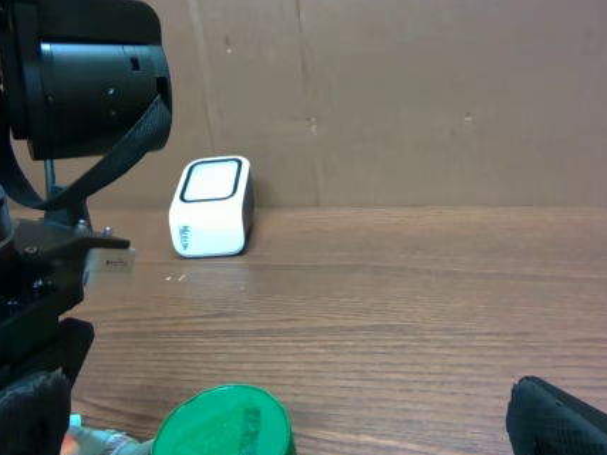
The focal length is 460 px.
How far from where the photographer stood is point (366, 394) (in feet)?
1.092

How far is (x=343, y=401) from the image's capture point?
0.330 meters

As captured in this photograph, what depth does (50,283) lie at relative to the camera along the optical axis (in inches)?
8.21

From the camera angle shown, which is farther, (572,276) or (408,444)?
(572,276)

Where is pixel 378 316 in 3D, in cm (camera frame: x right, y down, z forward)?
(6.7, 7.9, 41.4)

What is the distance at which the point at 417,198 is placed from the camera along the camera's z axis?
0.609 meters

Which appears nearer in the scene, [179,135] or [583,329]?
[583,329]

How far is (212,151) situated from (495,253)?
398 mm

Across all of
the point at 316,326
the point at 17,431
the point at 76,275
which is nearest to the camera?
the point at 17,431

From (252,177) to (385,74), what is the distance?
0.230m

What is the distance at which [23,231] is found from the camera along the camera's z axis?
0.783ft

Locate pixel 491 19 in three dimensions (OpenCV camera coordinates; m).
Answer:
(0.203, -0.226, 0.504)

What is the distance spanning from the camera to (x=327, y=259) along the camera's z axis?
20.27 inches

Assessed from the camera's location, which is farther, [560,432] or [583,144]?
[583,144]

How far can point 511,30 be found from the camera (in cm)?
50.3

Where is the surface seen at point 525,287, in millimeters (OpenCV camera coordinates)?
(204, 56, 428)

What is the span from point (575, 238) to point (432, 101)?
0.219 metres

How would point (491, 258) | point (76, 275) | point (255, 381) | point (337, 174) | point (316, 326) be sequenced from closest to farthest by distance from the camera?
point (76, 275) < point (255, 381) < point (316, 326) < point (491, 258) < point (337, 174)

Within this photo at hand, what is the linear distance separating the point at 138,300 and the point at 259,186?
0.830 feet

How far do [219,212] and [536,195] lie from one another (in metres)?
0.384

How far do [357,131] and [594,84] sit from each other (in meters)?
0.264

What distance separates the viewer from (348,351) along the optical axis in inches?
14.79

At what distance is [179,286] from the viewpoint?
0.499 metres
